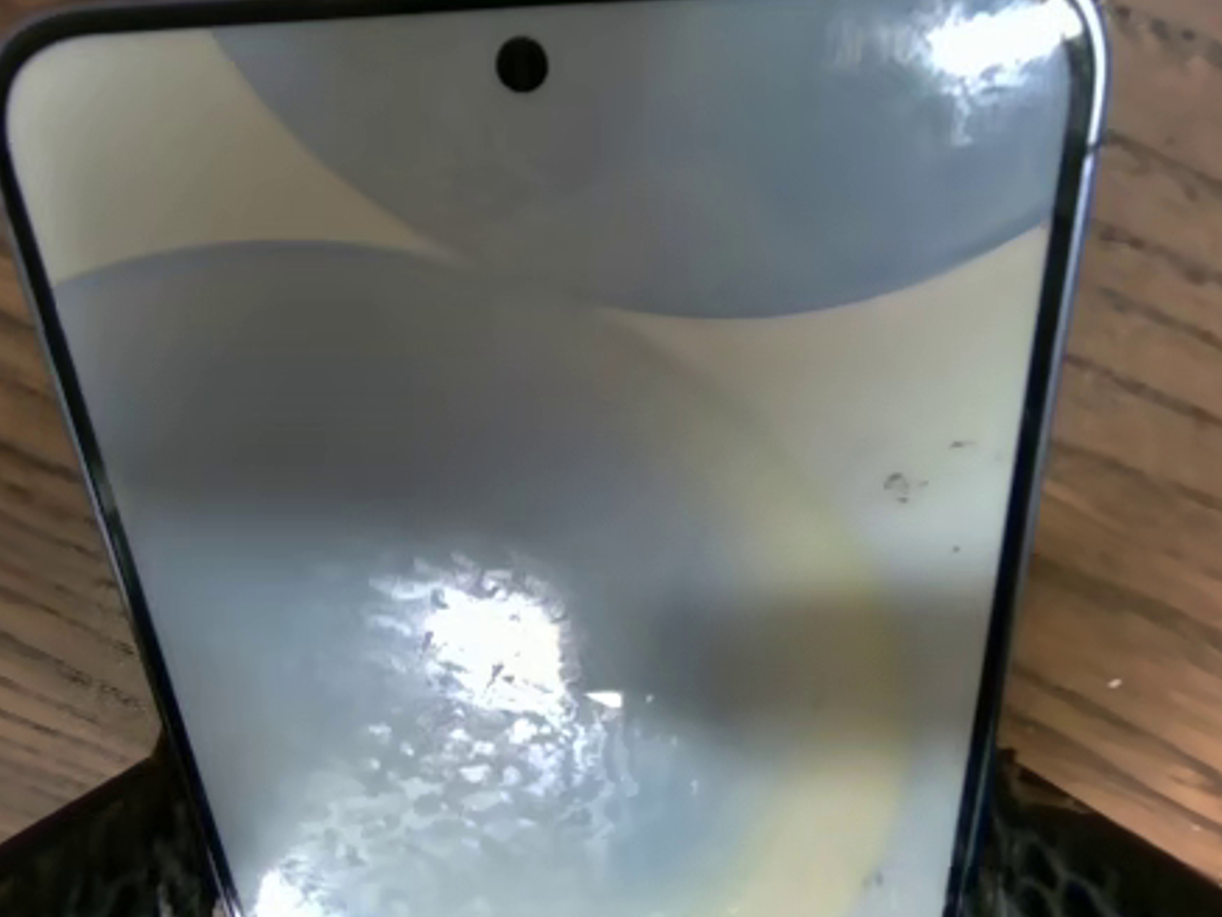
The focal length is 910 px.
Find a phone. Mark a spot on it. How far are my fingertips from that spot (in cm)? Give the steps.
Where the fingertips would meet: at (586, 797), depth ≈ 9.5 cm
Phone: at (546, 278), depth ≈ 6.6 cm
Forward = object depth − fingertip depth = 6.6 − 9.5 = -2.9 cm
Right of the fingertips ≈ -0.3 cm
Down from the fingertips ≈ -4.8 cm
Distance = √(forward² + right² + down²) = √((-2.9)² + (-0.3)² + (-4.8)²) = 5.6 cm
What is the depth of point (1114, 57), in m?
0.07
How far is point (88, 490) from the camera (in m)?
0.08
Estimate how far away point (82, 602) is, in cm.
8.9
